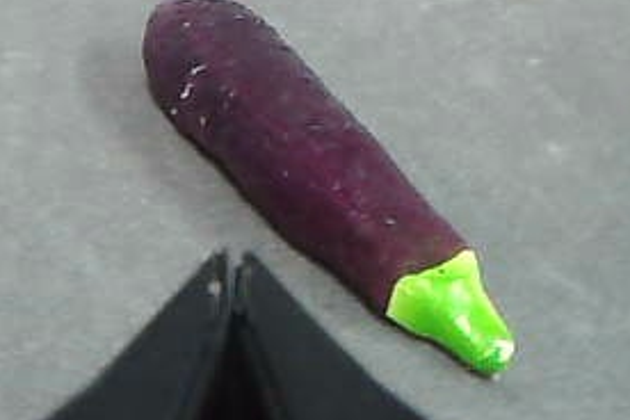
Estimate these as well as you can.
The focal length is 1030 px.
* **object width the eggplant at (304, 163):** 4 centimeters
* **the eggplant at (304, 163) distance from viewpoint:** 29 centimeters
